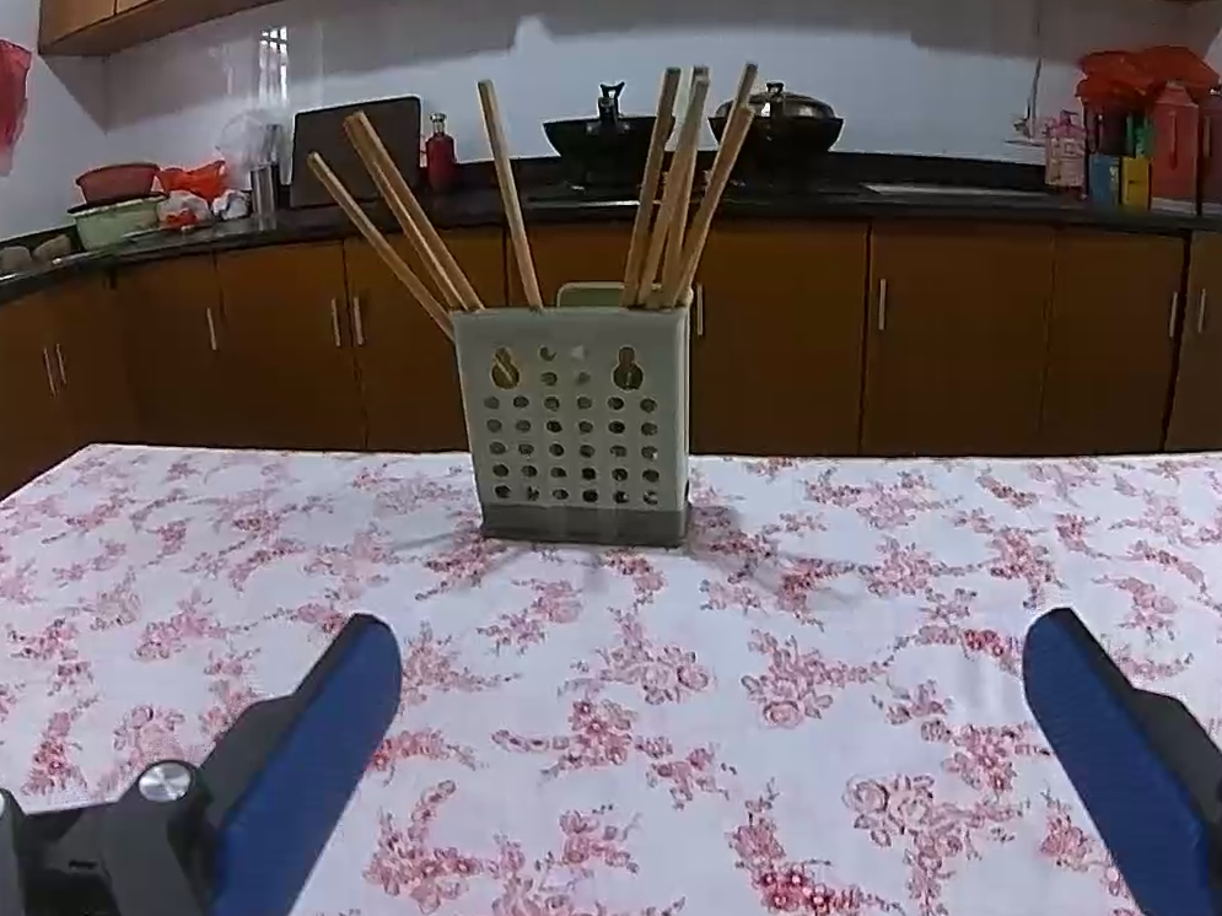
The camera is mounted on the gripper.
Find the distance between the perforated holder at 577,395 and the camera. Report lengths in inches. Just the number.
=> 16.1
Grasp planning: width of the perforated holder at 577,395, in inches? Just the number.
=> 5.0
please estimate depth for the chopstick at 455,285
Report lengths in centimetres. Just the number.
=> 39.1
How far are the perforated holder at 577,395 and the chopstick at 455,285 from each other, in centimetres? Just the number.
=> 9.2
